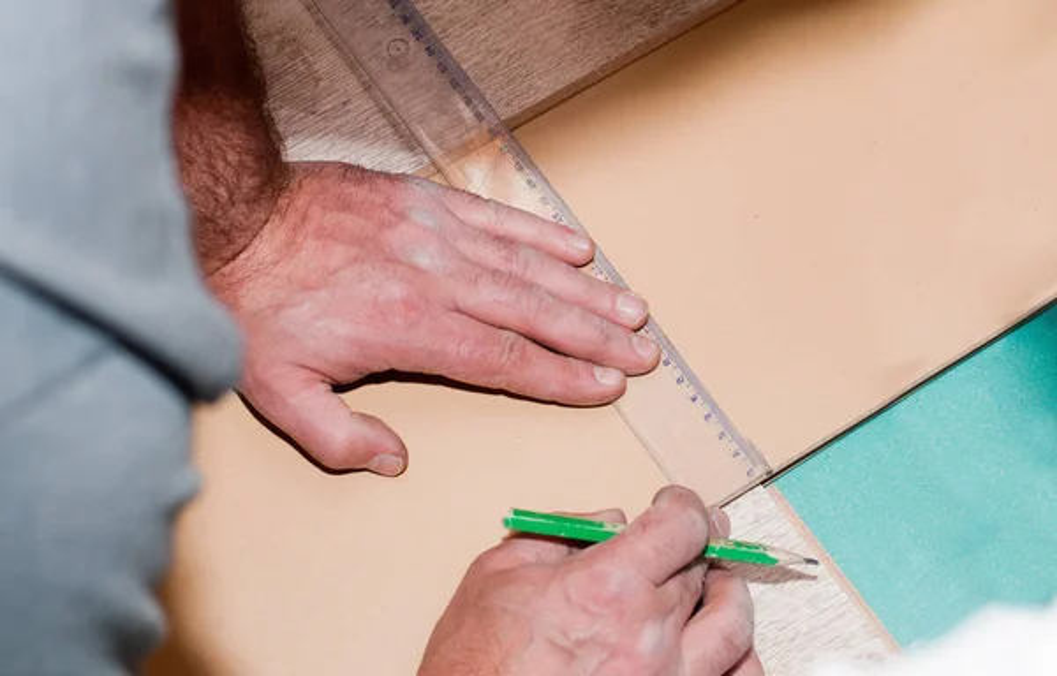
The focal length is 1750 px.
> I want to know how far the green pencil located at x=608, y=530 is from the camera. (in cm) Roughly is fine. Just the number.
75
> Next, the distance between the green pencil located at x=608, y=530 and the spot at pixel x=344, y=342. (in cm) Roughly is fine. Just the number.
15
> Depth to the spot at pixel x=344, y=342, please. (in cm) Roughly is fine. Just the number.
79
> Find the distance between the spot at pixel x=191, y=9 and the camera. (in cm) Roughly is fine. Just the number.
76
> Are the camera and the spot at pixel x=677, y=289 separated by more than 50 centimetres?
Yes
